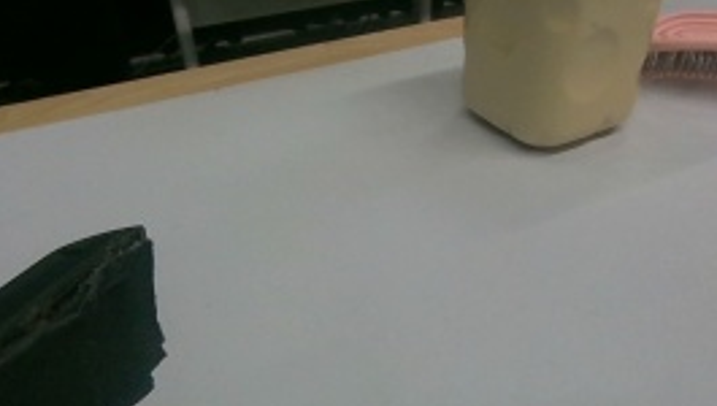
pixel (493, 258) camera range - 25.5cm
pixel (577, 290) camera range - 23.6cm
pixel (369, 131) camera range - 35.7cm
